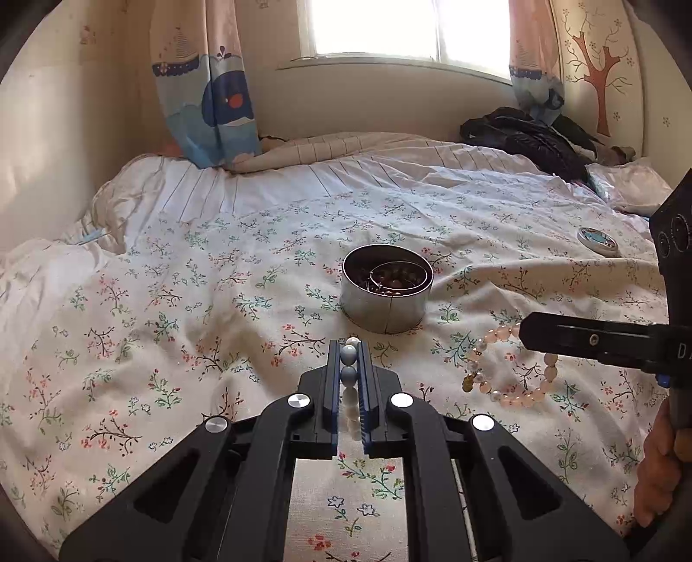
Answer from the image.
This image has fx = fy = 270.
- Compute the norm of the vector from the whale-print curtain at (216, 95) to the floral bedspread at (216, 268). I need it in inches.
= 29.3
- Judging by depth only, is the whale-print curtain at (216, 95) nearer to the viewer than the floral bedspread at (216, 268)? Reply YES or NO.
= NO
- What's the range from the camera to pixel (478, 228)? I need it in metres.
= 0.396
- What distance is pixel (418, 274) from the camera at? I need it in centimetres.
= 30.1
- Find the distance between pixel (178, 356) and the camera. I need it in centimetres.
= 24.6
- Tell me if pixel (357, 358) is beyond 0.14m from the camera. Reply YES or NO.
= NO
